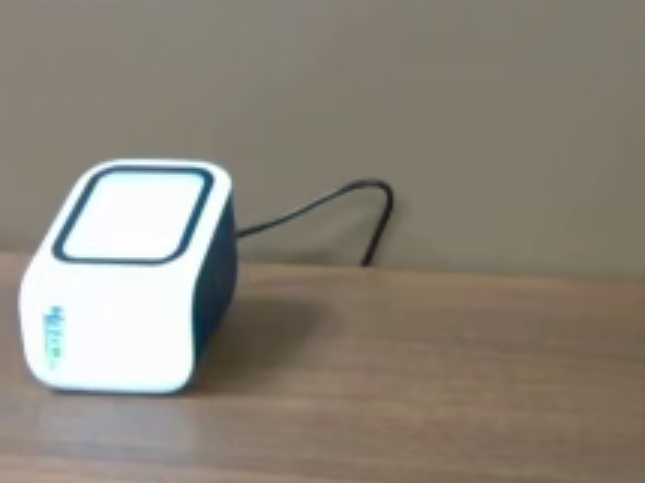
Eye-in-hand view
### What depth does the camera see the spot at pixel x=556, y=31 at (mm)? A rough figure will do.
560 mm.

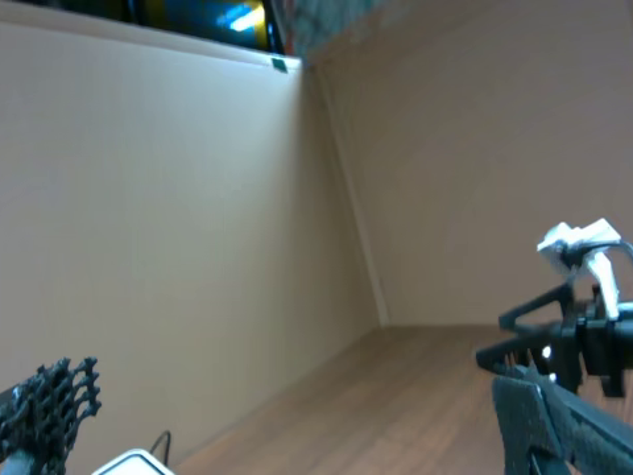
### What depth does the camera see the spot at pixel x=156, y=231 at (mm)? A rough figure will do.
720 mm.

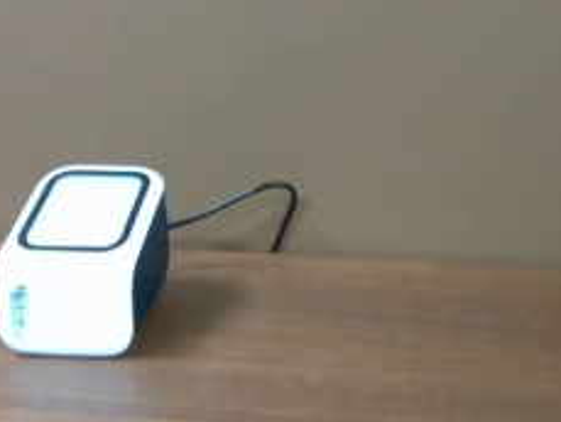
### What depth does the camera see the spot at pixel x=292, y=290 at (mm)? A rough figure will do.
580 mm.

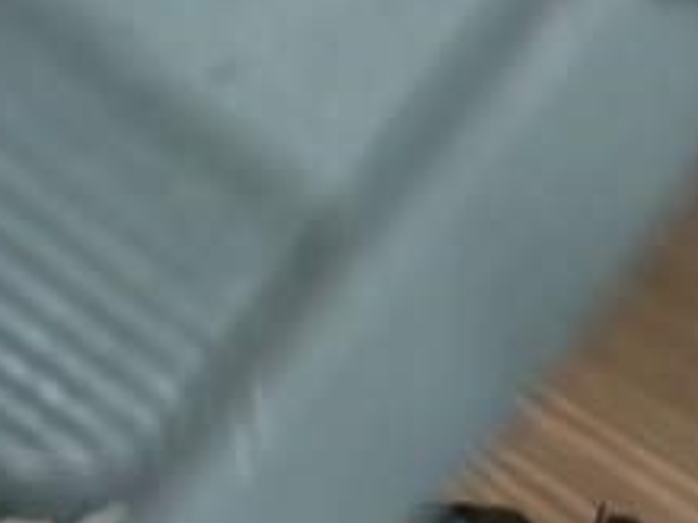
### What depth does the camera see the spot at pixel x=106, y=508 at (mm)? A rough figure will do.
365 mm.

